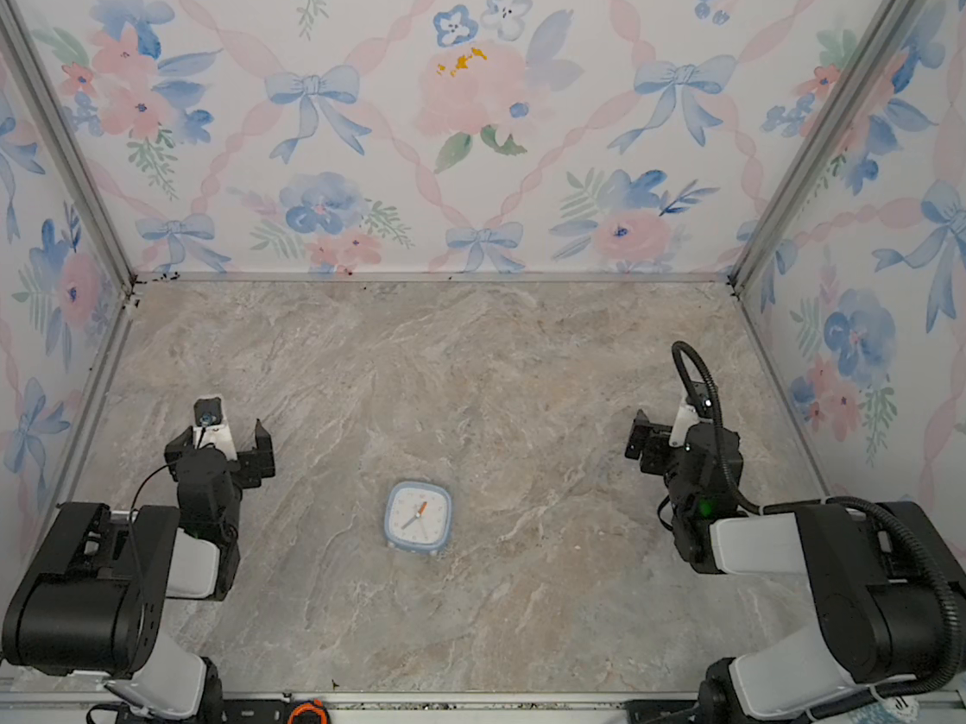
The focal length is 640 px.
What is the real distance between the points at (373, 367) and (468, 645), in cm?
46.5
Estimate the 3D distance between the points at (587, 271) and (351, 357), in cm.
51.1
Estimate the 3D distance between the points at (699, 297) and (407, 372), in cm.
58.2
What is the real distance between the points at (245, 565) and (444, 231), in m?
0.67
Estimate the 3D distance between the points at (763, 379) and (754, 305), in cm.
21.7
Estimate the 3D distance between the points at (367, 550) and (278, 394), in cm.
30.8
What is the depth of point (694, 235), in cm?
119.8
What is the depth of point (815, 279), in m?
1.06
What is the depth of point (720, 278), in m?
1.26
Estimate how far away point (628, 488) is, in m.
0.96
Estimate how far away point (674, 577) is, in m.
0.88
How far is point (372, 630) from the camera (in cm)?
83.6
